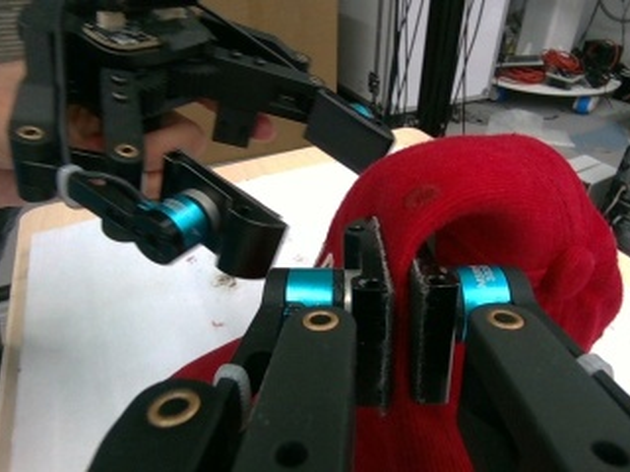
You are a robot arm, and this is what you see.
in the picture how much farther away the spot at [156, 362] is than the spot at [20, 179]
I need it in cm.
Answer:
Approx. 22 centimetres
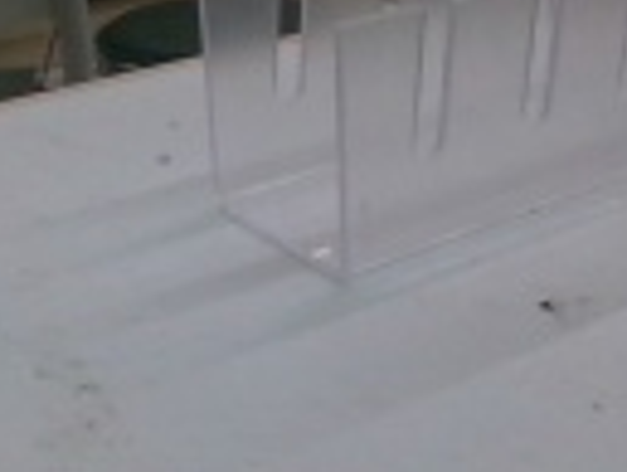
in the picture how much farther away the spot at [31, 70] is than the spot at [337, 17]
I need it in cm.
Answer:
Approx. 223 centimetres
